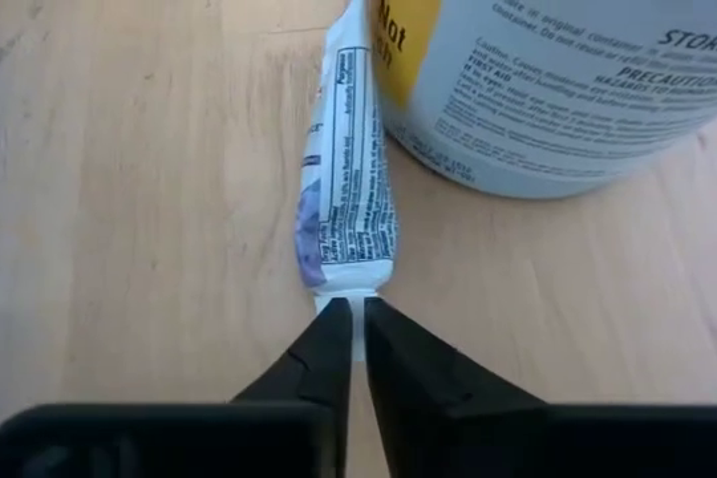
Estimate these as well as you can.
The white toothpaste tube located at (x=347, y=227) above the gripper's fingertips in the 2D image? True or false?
True.
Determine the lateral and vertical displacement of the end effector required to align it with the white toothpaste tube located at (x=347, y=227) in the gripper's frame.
Go 0.002 meters to the left and 0.020 meters up.
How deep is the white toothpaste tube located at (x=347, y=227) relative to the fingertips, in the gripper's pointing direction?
I'd say 0.009 meters.
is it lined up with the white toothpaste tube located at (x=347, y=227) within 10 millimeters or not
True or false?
False.
